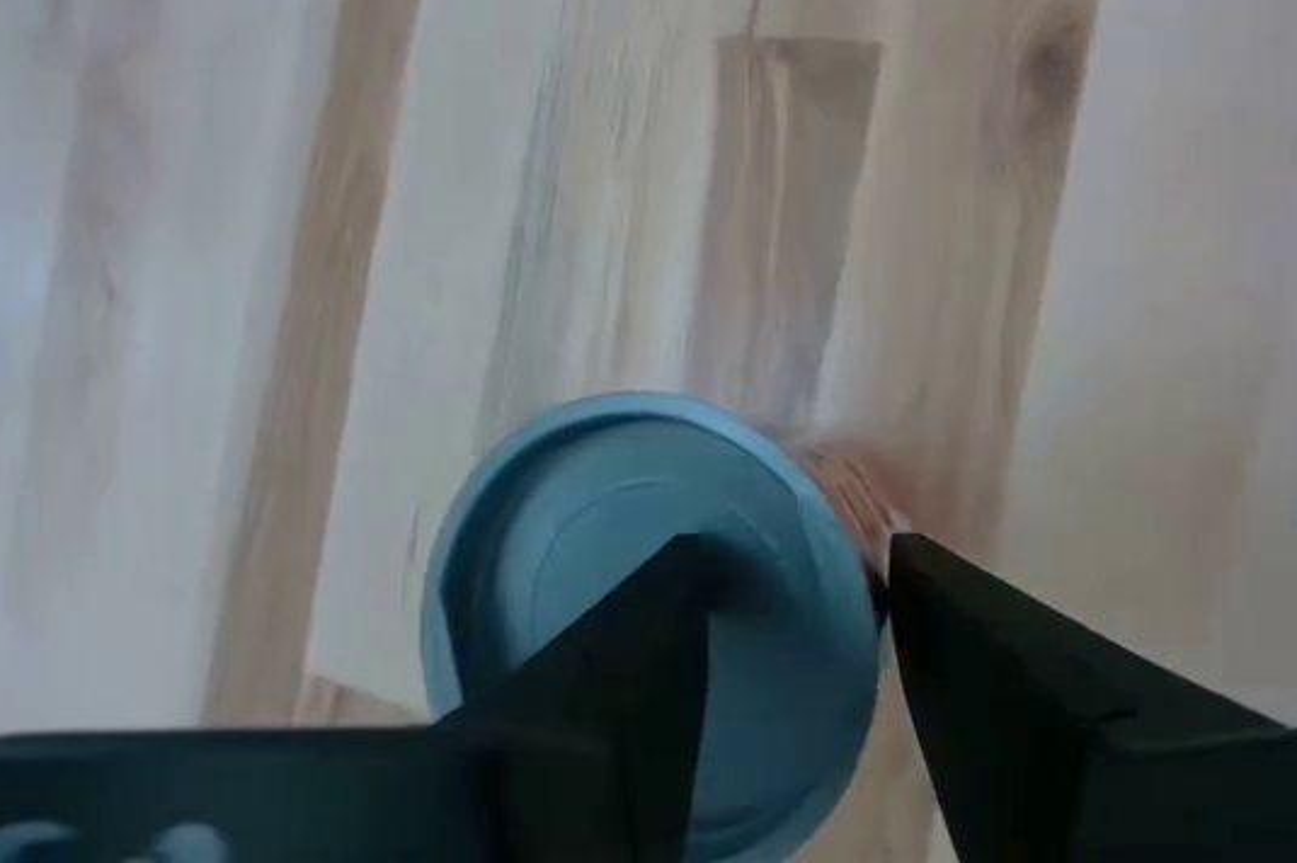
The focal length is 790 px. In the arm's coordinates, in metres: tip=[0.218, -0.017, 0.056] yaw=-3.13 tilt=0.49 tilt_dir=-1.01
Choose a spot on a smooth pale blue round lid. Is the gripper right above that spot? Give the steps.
Smooth pale blue round lid: pixel (638, 466)
Spot straight below the gripper: (797, 571)
Error right in the image ~ -0.021 m
Error up in the image ~ 0.014 m
Image right, in the arm's axes = (cos(yaw), sin(yaw)) = (cos(-3.13), sin(-3.13)) = (-1.000, -0.012)
Image up, in the arm's axes = (-sin(yaw), cos(yaw)) = (0.012, -1.000)
Move = error right * image right + error up * image up = -0.021 * (-1.000, -0.012) + 0.014 * (0.012, -1.000) = (0.021, -0.014) m
New position = tip + move = (0.218, -0.017) + (0.021, -0.014) = (0.239, -0.031) m
Length of the move = sqrt(0.021**2 + (-0.014)**2) = 0.025 m
Lined up (within 0.02 m)? 0.025 >= 0.02, so no
